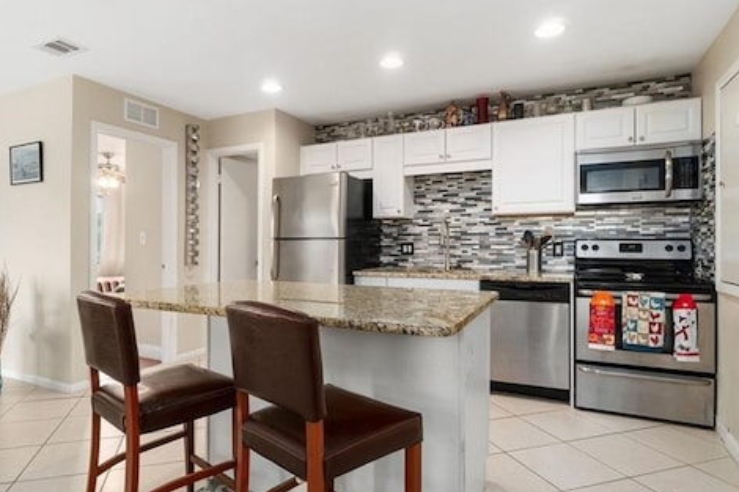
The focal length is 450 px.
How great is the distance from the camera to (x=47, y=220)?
3.39 metres

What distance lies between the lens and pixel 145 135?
3848mm

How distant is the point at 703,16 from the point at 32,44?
4022 millimetres

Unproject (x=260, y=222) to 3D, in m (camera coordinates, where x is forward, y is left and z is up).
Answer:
(4.25, 1.06, 0.23)

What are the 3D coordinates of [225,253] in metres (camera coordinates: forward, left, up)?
(4.58, 1.50, -0.08)

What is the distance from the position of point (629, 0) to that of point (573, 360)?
223 cm

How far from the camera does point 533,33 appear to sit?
2.70 meters

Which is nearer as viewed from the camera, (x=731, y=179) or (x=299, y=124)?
(x=731, y=179)

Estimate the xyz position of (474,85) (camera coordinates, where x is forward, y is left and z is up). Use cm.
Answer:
(358, -83, 129)

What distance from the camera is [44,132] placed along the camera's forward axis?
3.41 metres

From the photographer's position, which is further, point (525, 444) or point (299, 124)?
point (299, 124)

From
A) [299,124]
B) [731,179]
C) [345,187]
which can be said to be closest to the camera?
[731,179]

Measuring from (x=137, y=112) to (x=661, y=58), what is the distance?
13.3 ft

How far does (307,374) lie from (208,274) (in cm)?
362

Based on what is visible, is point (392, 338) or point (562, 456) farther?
point (562, 456)

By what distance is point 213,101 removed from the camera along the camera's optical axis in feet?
12.9

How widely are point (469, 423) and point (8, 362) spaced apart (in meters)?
3.96

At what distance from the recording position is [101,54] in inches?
114

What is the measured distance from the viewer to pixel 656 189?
3192 mm

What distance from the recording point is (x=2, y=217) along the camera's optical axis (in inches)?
145

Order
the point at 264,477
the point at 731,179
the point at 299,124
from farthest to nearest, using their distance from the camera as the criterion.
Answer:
the point at 299,124
the point at 731,179
the point at 264,477

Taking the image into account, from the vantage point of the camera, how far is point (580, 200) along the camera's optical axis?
340 cm

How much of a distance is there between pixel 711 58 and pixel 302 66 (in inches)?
105
